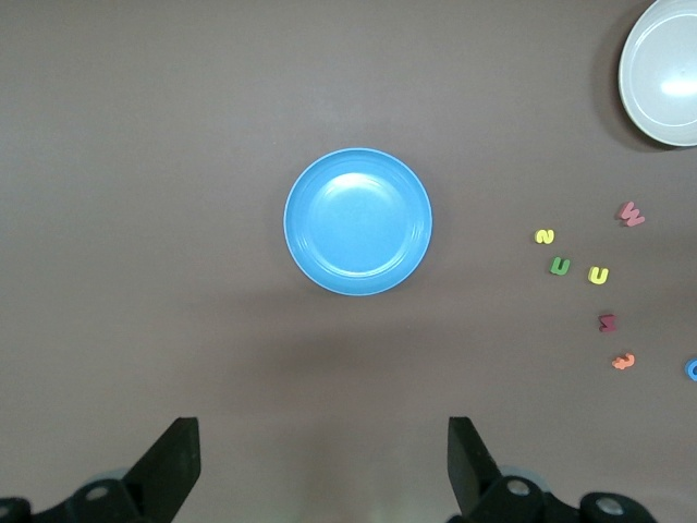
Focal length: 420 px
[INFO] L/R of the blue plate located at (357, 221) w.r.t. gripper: right
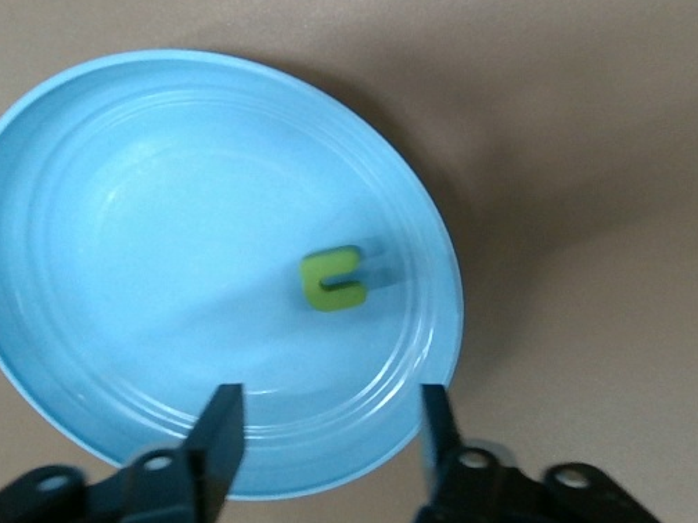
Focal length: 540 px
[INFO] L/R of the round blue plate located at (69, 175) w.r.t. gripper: left
